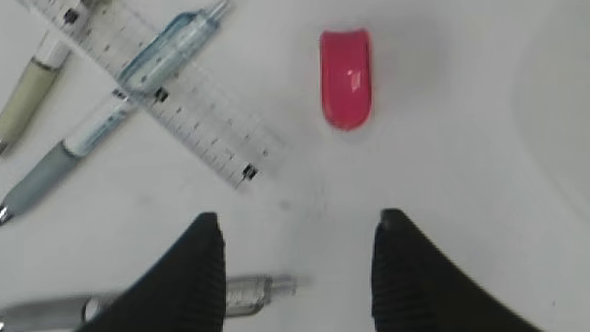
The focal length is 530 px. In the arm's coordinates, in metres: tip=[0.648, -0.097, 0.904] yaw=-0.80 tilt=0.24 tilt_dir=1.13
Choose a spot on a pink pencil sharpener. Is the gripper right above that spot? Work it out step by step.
Pink pencil sharpener: pixel (346, 79)
Going straight down, the gripper lands at: (314, 121)
Gap right in the picture ≈ 0.013 m
Gap up in the picture ≈ 0.024 m
Picture right, in the arm's axes = (cos(yaw), sin(yaw)) = (cos(-0.80), sin(-0.80)) = (0.697, -0.717)
Picture up, in the arm's axes = (-sin(yaw), cos(yaw)) = (0.717, 0.697)
Move = gap right × picture right + gap up × picture up = 0.013 × (0.697, -0.717) + 0.024 × (0.717, 0.697) = (0.026, 0.007) m
New position = tip + move = (0.648, -0.097) + (0.026, 0.007) = (0.674, -0.090) m
Distance to move = √(0.026² + 0.007²) = 0.027 m
Lined up (within 0.02 m)? 0.027 ≥ 0.02, so no
